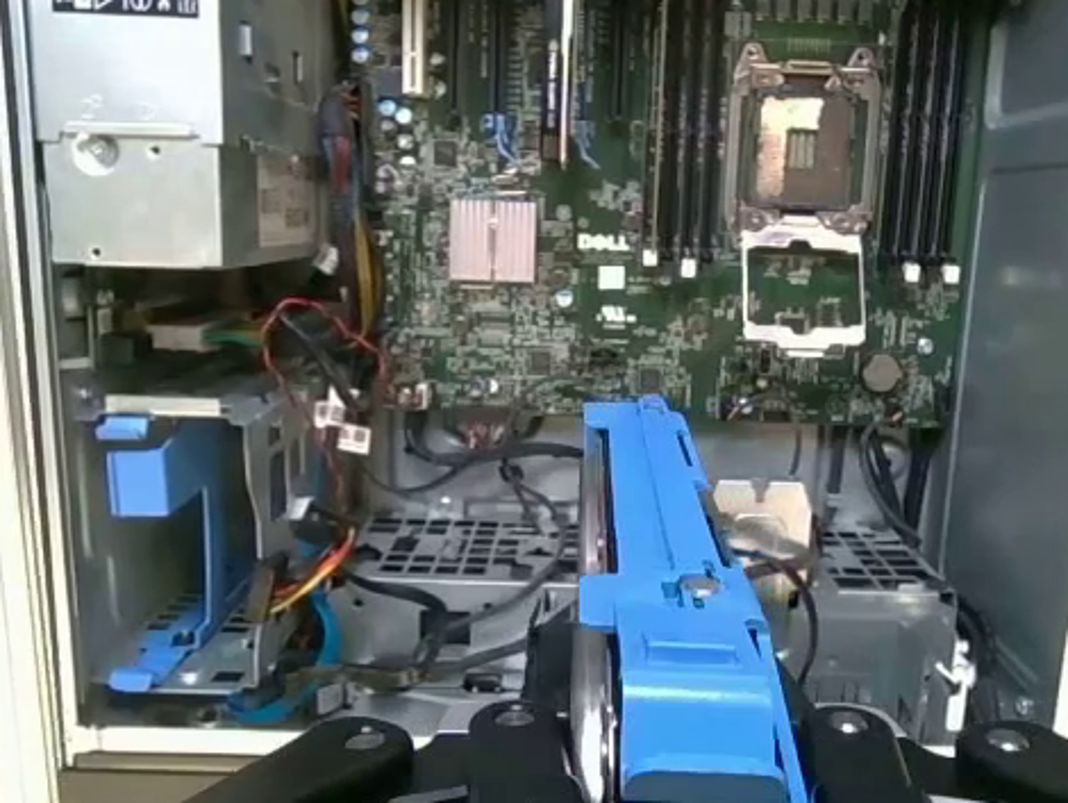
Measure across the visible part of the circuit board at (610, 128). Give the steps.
Real span ≈ 31.4 cm
Opposite edges: (369, 126), (974, 132)
Apparent span = √((974 − 369)² + (132 − 126)²) = 605 px
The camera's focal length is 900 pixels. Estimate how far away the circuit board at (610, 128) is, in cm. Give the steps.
Depth = focal length × real span / apparent span = 900 × 31.4 / 605 = 46.7 cm
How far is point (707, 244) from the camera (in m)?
0.473
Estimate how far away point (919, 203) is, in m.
0.473
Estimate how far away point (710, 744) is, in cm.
9.9
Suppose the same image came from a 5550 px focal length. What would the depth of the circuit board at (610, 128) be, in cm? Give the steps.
Depth = focal length × real span / apparent span = 5550 × 31.4 / 605 = 288.0 cm
